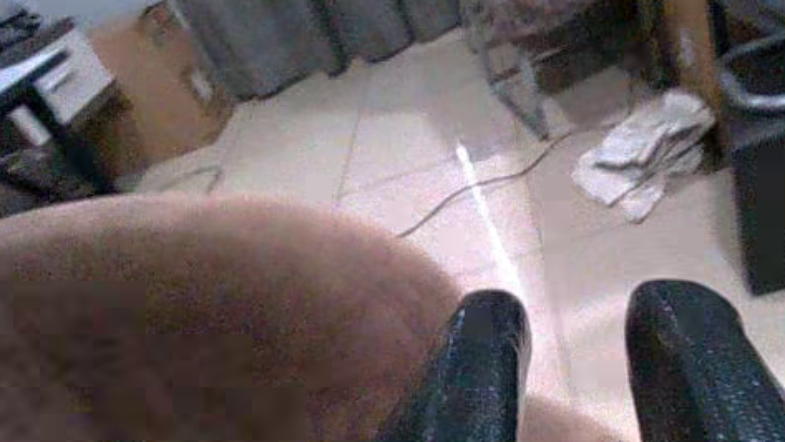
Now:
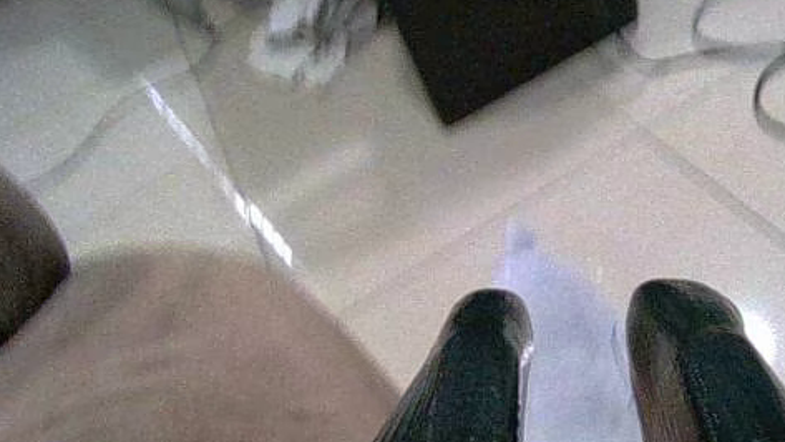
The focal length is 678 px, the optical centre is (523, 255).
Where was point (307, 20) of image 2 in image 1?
[639, 160]
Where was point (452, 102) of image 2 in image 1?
[767, 276]
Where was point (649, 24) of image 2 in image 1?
out of view
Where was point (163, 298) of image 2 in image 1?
out of view
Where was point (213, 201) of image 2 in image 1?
[529, 303]
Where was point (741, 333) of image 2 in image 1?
on the gripper
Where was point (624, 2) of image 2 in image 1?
out of view
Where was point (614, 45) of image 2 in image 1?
out of view
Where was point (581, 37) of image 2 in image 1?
out of view
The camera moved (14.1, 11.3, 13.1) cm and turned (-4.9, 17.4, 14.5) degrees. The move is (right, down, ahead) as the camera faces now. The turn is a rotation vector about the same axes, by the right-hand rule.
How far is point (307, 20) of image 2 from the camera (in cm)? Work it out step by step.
Match in image 1: (639, 160)
Lens distortion: small
With the camera's turn undone = (639, 160) rotated by (4.9, -17.4, -14.5) degrees = (398, 100)
Disparity in x = 398 - 307 = 91 px
Pixels from centre = 398 - 523 = -125 px
Depth = (focal length * move right - pixels from centre * move ahead) / disparity = (678 * 14.1 - (-125) * 13.1) / 91 = (9559.8 - (-1637.5)) / 91 = 11197.3 / 91 = 123.0 cm
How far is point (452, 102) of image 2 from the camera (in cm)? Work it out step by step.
Match in image 1: (767, 276)
Lens distortion: small
With the camera's turn undone = (767, 276) rotated by (4.9, -17.4, -14.5) degrees = (544, 185)
Disparity in x = 544 - 452 = 92 px
Pixels from centre = 544 - 523 = 21 px
Depth = (focal length * move right - pixels from centre * move ahead) / disparity = (678 * 14.1 - 21 * 13.1) / 92 = (9559.8 - 275.1) / 92 = 9284.7 / 92 = 100.9 cm
